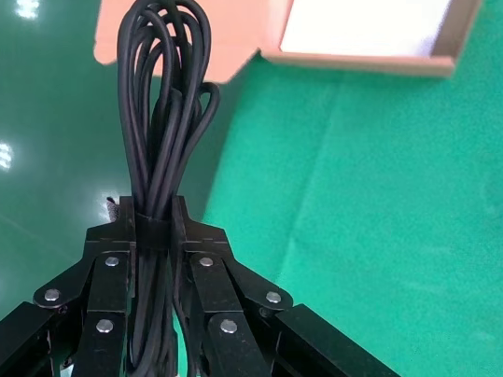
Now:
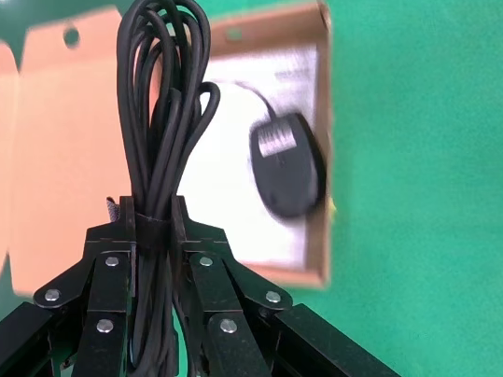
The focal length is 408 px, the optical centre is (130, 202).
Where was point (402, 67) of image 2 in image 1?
out of view
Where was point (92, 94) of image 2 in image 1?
out of view
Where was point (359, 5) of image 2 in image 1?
out of view
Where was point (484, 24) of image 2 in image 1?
out of view
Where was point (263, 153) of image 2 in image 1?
out of view
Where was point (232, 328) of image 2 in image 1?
on the gripper
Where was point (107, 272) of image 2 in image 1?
on the gripper
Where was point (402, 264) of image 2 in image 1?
out of view
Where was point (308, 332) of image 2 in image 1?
on the gripper
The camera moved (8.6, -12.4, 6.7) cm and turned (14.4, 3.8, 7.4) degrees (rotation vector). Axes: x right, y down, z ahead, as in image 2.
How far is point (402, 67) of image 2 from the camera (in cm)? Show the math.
Same point in image 1: out of view, so can't triangulate
Depth ≈ 33.9 cm
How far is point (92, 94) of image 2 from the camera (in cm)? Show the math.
Same point in image 1: out of view, so can't triangulate
Depth ≈ 45.7 cm
